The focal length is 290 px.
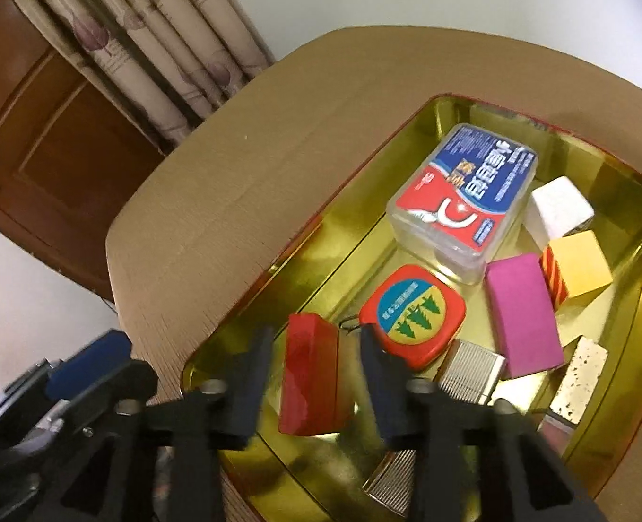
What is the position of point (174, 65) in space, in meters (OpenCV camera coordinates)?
(-0.391, -0.526, 0.582)

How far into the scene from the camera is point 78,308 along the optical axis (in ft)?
2.790

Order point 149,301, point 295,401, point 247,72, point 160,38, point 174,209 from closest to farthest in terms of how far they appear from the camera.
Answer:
point 295,401 < point 149,301 < point 174,209 < point 160,38 < point 247,72

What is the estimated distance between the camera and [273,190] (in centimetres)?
30.0

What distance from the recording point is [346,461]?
156 millimetres

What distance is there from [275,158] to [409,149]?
183 millimetres

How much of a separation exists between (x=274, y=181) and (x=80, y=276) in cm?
91.9

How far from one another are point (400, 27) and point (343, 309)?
49.6cm

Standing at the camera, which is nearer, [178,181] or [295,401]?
[295,401]

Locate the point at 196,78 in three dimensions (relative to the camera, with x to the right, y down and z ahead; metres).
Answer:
(-0.346, -0.510, 0.646)

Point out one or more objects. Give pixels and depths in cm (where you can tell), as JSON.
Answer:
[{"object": "silver lighter", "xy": [469, 369], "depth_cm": 13.2}, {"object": "round-labelled orange tape measure", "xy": [410, 314], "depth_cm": 16.1}, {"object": "wooden door", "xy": [32, 101]}, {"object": "gold-capped bottle", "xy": [580, 375]}, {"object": "magenta block", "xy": [521, 314], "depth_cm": 13.6}, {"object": "red block", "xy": [310, 384], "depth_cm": 14.6}]

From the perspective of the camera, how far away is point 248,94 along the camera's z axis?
44.4cm

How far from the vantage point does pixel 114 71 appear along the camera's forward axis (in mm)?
488

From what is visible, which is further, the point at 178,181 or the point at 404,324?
the point at 178,181

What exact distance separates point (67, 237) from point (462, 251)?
1039mm

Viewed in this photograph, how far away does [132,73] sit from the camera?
0.523 metres

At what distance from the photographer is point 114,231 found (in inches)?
17.03

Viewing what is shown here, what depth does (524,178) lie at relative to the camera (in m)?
0.151
